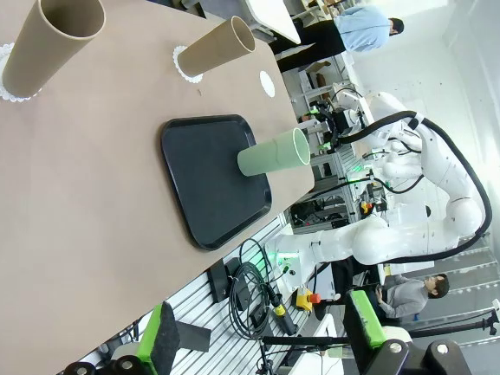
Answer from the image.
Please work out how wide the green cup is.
Roughly 72 mm.
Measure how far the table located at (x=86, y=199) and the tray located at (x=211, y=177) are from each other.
Roughly 297 mm.
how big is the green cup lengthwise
Roughly 173 mm.
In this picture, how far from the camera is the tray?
Roughly 655 mm.
